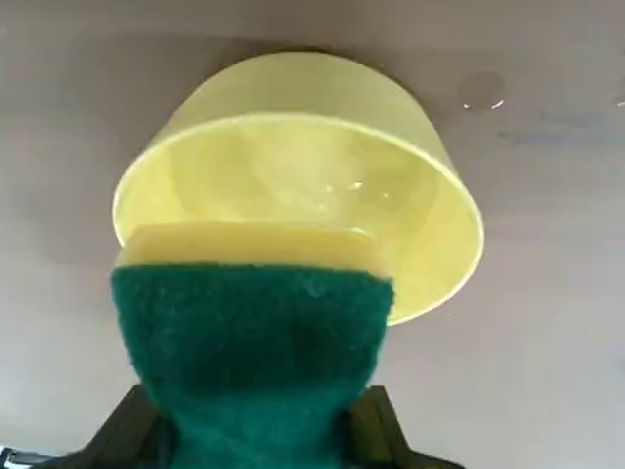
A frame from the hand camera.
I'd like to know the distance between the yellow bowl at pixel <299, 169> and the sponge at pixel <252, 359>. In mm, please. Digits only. 95
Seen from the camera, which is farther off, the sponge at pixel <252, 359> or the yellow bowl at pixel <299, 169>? yellow bowl
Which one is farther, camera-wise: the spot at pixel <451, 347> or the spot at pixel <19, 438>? spot at pixel <19, 438>
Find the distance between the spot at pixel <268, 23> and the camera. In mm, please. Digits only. 143
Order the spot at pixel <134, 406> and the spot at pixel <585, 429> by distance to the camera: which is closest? spot at pixel <134, 406>
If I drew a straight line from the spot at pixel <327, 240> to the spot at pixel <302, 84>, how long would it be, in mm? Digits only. 44
